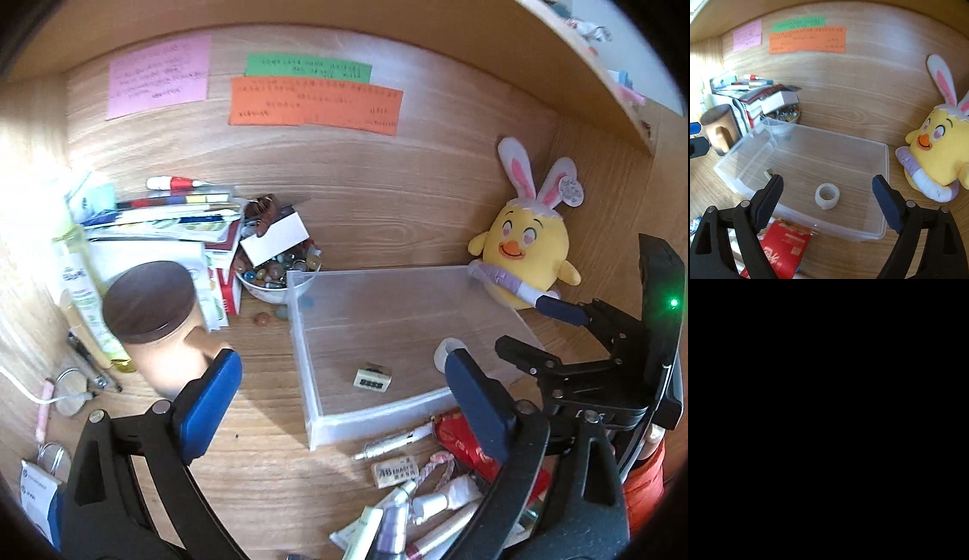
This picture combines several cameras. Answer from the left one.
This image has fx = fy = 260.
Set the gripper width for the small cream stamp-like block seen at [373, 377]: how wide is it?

35 mm

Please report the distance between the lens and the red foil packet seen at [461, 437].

188 mm

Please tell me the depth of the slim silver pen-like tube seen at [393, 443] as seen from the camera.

205 mm

